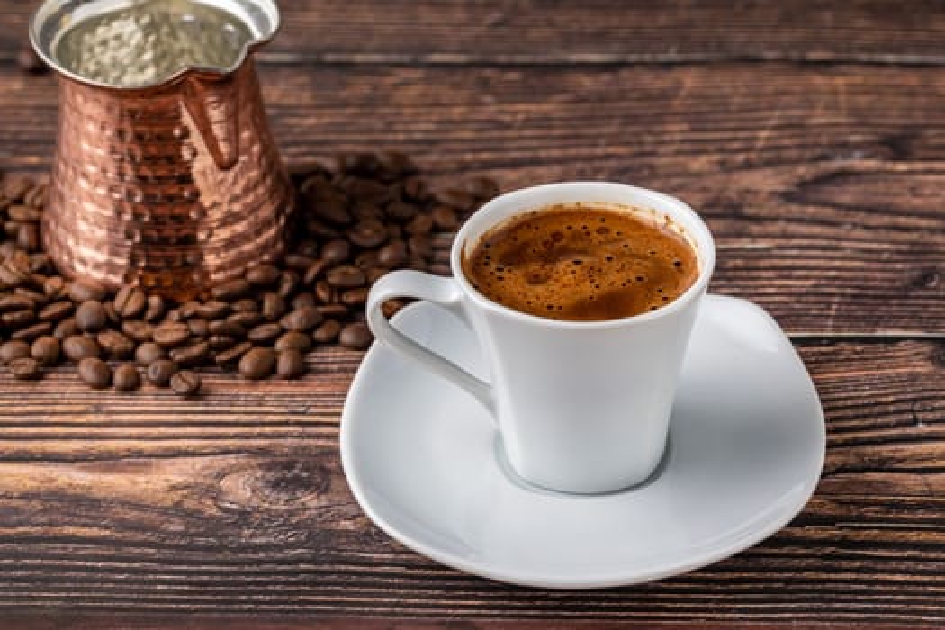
Check whether the coffee cup handle measures more than 0.91cm from side to side. Answer: yep
What does the white coffee cup measure across? (in centimeters) A rough figure will do. Answer: About 7cm across.
The white saucer, length end to end? (in centimeters) A rough figure will do. Answer: close to 12cm
